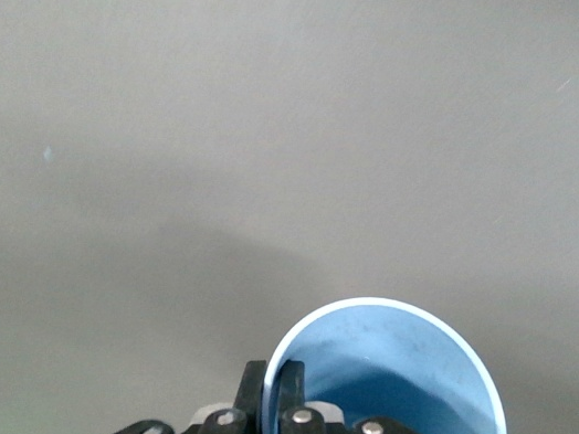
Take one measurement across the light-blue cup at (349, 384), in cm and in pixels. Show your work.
True size: about 7.7 cm
Opposite edges: (264, 381), (496, 391)
Apparent size = sqrt((496 - 264)^2 + (391 - 381)^2) = 232 px
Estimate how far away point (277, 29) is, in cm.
28.2
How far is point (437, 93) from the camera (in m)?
0.27
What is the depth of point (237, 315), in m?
0.33
